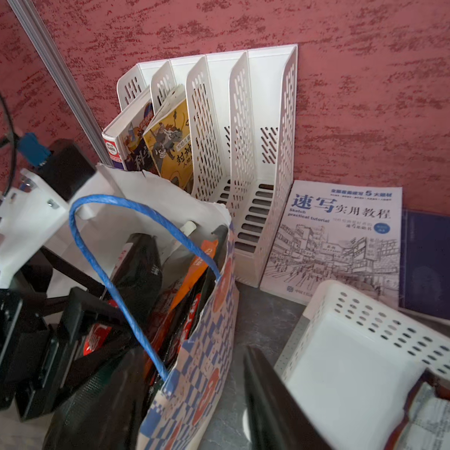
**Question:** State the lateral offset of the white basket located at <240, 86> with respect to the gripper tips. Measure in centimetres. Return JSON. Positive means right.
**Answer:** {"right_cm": 8}

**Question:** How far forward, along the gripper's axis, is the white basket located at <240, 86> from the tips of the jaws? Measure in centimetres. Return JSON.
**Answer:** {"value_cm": 41}

